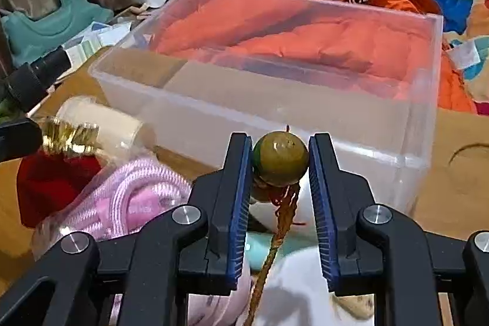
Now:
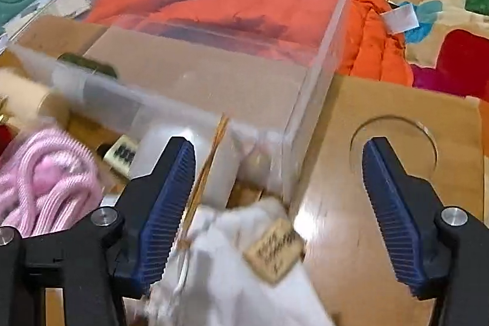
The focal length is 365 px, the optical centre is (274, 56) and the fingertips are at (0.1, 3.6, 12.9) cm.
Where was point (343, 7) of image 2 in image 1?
[440, 39]
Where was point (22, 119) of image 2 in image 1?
[111, 150]
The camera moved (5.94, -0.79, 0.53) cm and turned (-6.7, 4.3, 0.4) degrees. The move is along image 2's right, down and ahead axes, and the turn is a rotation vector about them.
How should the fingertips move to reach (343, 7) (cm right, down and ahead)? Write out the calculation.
Same point in image 1: (440, 39)
Lens distortion: too large to triangulate
Depth ≈ 26.4 cm
Right of the camera = (x - centre x) × depth / focal length = (343 - 274) × 26.4 / 365 = 5.0 cm
Down from the camera = (y - centre y) × depth / focal length = (7 - 56) × 26.4 / 365 = -3.5 cm
Offset = (right, down, depth) - fingertips = (5.0, -3.5, 26.4) - (0.1, 3.6, 12.9) = (4.9, -7.1, 13.5) cm
Is that point where the fingertips would close? no
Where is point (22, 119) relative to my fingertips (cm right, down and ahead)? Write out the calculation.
Same point in image 1: (111, 150)
Lens distortion: too large to triangulate
Depth ≈ 22.2 cm
Right of the camera ≈ -18.9 cm
Down from the camera ≈ 4.8 cm
Offset = (right, down, depth) - fingertips = (-18.9, 4.8, 22.2) - (0.1, 3.6, 12.9) = (-19.0, 1.2, 9.3) cm
Is that point where the fingertips would close? no
